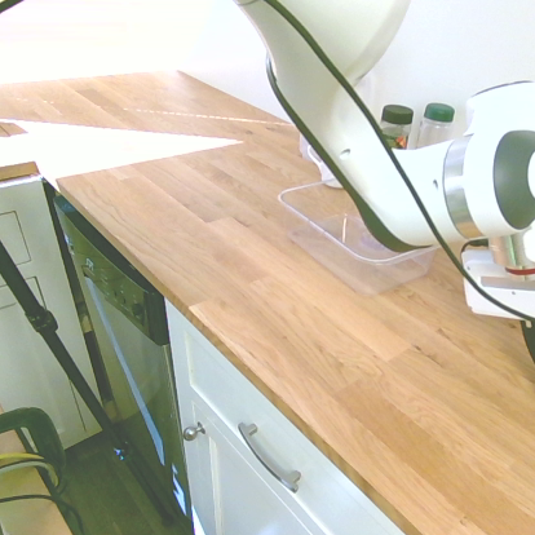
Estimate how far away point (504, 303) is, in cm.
59.4
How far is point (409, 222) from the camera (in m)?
0.475
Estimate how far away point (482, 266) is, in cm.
59.8
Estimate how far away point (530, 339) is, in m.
0.595
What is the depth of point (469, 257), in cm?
61.2
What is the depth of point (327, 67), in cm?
32.2
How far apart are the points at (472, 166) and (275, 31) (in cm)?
19.6
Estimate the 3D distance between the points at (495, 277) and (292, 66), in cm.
36.0
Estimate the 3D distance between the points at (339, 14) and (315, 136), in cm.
13.6
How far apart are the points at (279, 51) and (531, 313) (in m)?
0.394
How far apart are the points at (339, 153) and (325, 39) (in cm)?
13.4
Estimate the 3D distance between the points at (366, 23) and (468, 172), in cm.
17.0
